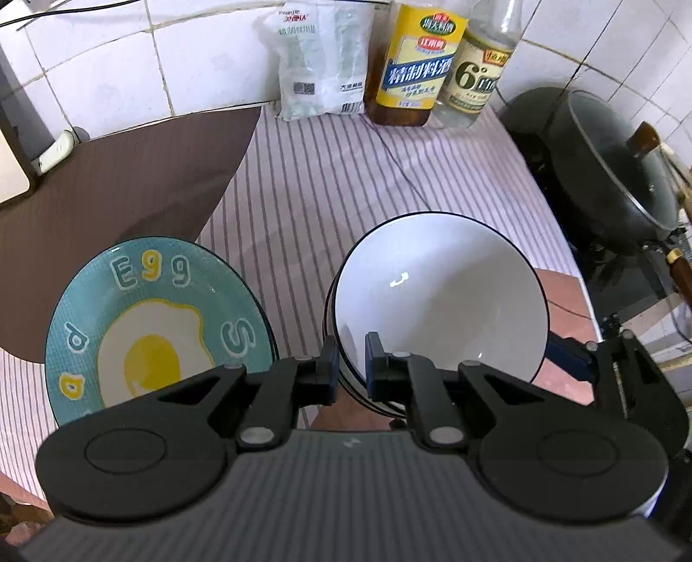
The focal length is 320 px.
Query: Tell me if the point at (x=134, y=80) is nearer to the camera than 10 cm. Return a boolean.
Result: False
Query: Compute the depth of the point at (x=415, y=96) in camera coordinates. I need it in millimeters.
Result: ~331 mm.
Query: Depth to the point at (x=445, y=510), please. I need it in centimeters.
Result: ~4.1 cm.
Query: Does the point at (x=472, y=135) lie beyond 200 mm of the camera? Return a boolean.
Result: True
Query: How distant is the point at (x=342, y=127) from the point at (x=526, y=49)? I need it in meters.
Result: ~0.308 m.
